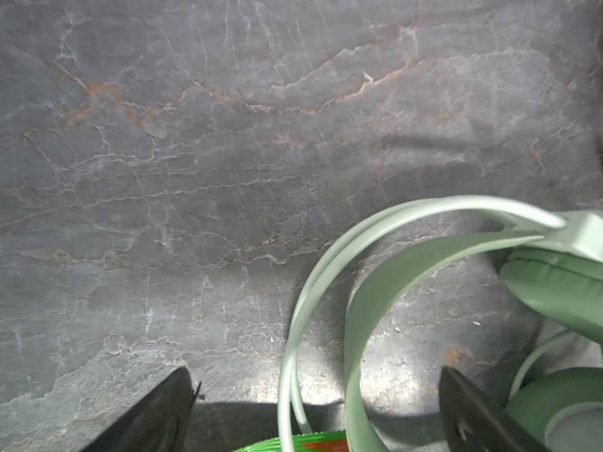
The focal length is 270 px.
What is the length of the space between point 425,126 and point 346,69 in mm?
60

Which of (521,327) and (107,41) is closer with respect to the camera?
(107,41)

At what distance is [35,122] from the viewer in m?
0.144

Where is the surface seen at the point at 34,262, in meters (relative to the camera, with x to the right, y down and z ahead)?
(-0.137, 0.018, 0.144)

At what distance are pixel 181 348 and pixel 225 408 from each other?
0.042 metres

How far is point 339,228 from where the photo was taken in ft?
0.527

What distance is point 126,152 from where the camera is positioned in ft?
0.486

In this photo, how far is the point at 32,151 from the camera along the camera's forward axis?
0.144 m

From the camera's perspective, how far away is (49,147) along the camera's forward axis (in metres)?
0.145

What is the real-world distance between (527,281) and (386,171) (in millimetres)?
95

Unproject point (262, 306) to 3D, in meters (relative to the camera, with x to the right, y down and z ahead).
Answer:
(-0.022, 0.044, 0.156)

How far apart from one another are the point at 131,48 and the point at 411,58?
162mm

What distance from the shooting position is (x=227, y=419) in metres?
0.155

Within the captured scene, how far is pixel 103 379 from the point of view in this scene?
0.148m

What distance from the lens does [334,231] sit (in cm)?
16.0

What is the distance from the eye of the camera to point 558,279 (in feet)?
0.401

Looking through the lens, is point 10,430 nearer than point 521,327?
Yes

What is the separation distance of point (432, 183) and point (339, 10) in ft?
0.377

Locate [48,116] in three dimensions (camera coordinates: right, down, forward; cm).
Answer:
(-13.0, -5.3, 14.4)

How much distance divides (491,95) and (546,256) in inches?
4.14

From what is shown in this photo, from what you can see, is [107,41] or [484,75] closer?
[107,41]
